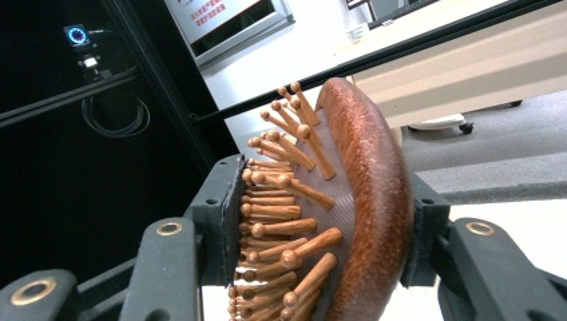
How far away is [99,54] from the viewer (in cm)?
121.5

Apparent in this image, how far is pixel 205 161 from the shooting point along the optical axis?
1450 mm

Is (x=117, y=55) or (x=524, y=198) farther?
(x=117, y=55)

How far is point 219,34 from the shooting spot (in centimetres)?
139.8

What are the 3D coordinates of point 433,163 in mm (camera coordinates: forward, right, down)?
(1491, 778, 19)

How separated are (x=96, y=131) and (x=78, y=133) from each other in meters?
0.068

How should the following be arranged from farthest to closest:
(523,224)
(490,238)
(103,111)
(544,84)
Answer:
(103,111)
(544,84)
(523,224)
(490,238)

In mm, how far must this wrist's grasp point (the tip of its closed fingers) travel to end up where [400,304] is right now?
196

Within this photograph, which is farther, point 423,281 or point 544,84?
point 544,84

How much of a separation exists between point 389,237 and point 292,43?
132.1 cm

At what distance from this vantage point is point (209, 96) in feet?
4.428

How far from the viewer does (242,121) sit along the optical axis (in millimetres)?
1681

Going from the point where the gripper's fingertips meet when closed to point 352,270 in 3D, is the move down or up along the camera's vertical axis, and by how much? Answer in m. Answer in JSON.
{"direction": "down", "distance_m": 0.020}

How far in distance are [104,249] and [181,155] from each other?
20.68 inches

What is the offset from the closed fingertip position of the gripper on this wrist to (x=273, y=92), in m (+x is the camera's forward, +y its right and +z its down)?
(0.992, -0.044, -0.262)

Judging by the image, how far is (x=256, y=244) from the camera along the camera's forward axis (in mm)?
92

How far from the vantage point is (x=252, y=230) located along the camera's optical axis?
9.2 cm

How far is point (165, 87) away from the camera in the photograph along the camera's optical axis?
1.325 meters

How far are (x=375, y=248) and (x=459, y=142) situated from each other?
1.757 meters

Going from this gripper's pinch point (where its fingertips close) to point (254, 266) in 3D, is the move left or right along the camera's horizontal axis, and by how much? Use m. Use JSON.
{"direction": "left", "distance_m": 0.018}

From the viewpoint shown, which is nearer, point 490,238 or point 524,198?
point 490,238

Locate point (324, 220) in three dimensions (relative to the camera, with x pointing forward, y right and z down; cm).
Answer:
(8.9, 1.3, 1.8)

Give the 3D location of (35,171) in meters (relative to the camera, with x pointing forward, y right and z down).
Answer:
(1.061, -0.910, 0.043)

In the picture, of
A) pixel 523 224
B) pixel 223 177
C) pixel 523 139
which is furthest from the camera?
pixel 523 139

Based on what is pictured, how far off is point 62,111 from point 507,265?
1414mm

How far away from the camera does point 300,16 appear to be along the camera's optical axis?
3.980ft

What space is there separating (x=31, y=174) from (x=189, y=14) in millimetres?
961
